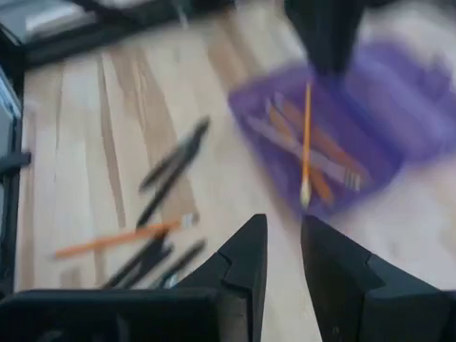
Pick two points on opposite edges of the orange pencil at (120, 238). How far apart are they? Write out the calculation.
Physical size ≈ 18.2 cm
Edges: (54, 257), (198, 218)
Size in the image = sqrt((198 - 54)^2 + (257 - 218)^2) = 149 px
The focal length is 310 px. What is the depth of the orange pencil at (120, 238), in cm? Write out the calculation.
Depth = focal length * physical size / size in the image = 310 * 18.2 / 149 = 37.9 cm
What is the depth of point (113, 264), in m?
0.360
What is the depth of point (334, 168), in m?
0.386
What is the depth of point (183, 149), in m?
0.431
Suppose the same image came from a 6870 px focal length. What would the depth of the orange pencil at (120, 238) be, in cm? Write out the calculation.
Depth = focal length * physical size / size in the image = 6870 * 18.2 / 149 = 839.2 cm
